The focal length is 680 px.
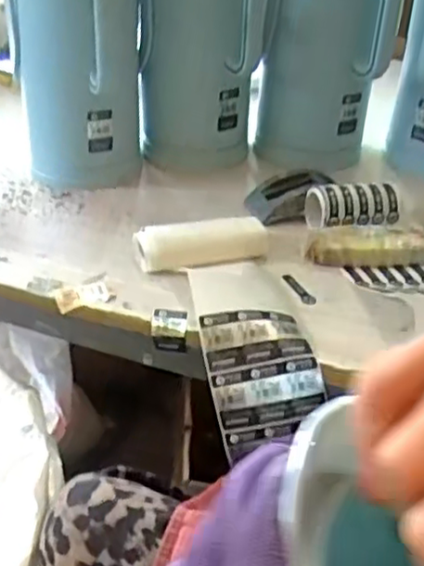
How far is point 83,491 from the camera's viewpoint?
533 millimetres

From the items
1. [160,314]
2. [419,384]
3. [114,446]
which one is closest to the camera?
[419,384]

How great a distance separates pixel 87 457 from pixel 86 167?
2.077ft

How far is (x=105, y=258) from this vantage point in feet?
2.380

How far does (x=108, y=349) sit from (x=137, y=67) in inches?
15.84

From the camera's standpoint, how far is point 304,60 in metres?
0.967

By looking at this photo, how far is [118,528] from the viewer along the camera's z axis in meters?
0.511

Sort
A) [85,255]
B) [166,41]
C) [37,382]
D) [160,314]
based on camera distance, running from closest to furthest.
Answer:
[160,314] < [85,255] < [166,41] < [37,382]

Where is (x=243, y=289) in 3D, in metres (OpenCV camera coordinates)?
(0.031, 0.007, 0.678)

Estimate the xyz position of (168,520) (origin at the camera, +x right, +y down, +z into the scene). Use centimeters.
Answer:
(-3.3, 17.9, 51.8)

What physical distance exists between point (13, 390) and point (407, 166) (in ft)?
1.963

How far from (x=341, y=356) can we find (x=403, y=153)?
1.347 ft

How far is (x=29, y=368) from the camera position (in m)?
1.027

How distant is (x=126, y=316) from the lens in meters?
0.651

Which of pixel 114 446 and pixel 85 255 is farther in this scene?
pixel 114 446

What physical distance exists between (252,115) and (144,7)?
1.458 ft

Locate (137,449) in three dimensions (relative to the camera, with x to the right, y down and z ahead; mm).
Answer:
(-143, 319, 1312)

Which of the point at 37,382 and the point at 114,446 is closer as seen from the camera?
the point at 37,382

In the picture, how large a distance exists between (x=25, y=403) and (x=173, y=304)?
0.569 ft

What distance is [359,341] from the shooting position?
644mm

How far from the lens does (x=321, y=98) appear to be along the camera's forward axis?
3.603 feet

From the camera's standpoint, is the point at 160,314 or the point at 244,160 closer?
the point at 160,314

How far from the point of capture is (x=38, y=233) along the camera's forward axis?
0.771 meters
